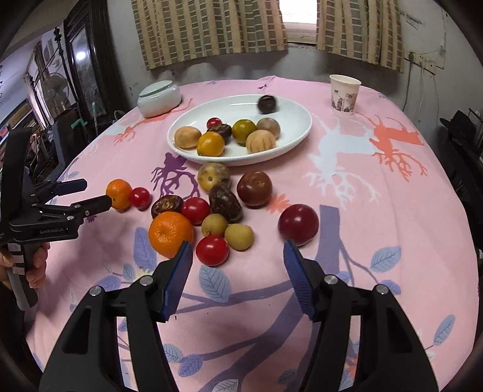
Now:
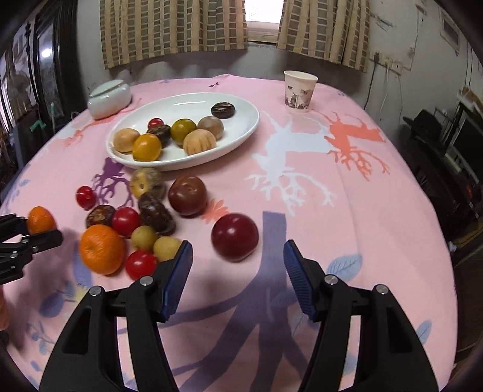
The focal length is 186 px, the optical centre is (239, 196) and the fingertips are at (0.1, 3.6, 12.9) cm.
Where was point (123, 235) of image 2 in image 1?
[193, 222]
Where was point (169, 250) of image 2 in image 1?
[241, 235]
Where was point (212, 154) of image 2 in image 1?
[274, 152]
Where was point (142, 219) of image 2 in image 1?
[213, 207]
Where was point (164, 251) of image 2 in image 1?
[236, 236]
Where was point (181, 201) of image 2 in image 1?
[250, 193]
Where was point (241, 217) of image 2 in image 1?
[305, 207]
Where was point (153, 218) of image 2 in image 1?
[226, 207]
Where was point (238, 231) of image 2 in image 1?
[303, 219]
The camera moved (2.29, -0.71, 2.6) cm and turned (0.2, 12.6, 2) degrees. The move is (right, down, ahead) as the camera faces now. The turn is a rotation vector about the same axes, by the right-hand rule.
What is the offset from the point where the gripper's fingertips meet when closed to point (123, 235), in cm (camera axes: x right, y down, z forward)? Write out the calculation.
Same point in image 1: (193, 222)
Lens distortion: too large to triangulate
Depth ≈ 15.7 cm
Right of the camera ≈ -11.5 cm
Down from the camera ≈ 3.9 cm
From the fingertips = (right, down, depth) − fingertips = (-11.5, 3.9, 15.7) − (0.1, 3.6, 12.9) = (-11.6, 0.3, 2.8) cm
Between the fingers? no
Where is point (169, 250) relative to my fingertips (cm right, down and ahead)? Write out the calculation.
Same point in image 1: (241, 235)
Lens distortion: too large to triangulate
Depth ≈ 14.0 cm
Right of the camera ≈ -5.7 cm
Down from the camera ≈ 4.3 cm
From the fingertips = (right, down, depth) − fingertips = (-5.7, 4.3, 14.0) − (0.1, 3.6, 12.9) = (-5.8, 0.7, 1.1) cm
Between the fingers? no
